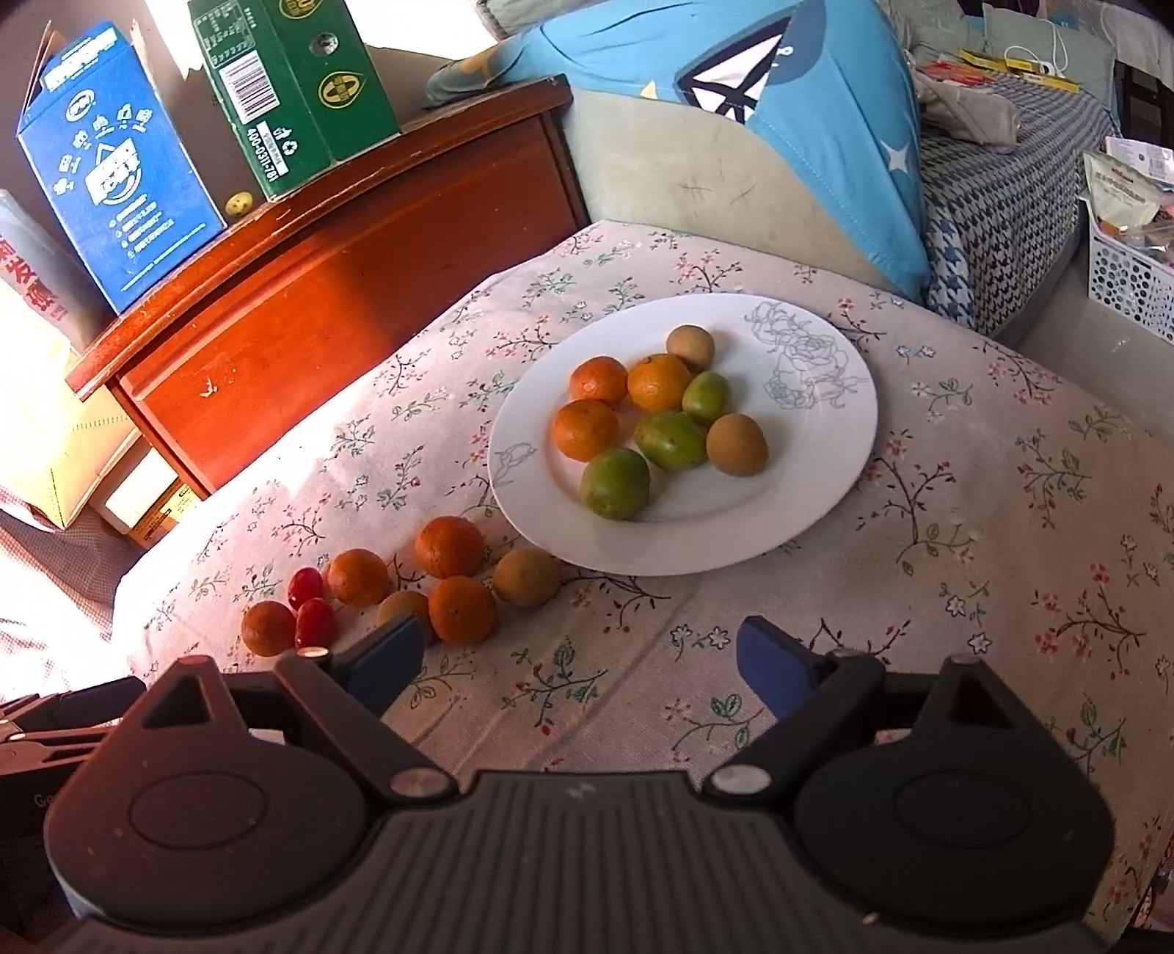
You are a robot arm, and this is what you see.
Judged by distance to the camera, the floral cloth at [1004, 525] versus the white plate at [797, 376] is closer.
Horizontal move in the image needed to bring the floral cloth at [1004, 525] to the green fruit at [617, 481]: left.
Since the green fruit at [617, 481] won't move, the white plate at [797, 376] must go to the left in the image to meet it.
the on-screen vertical direction for getting the floral cloth at [1004, 525] to the white plate at [797, 376] is up
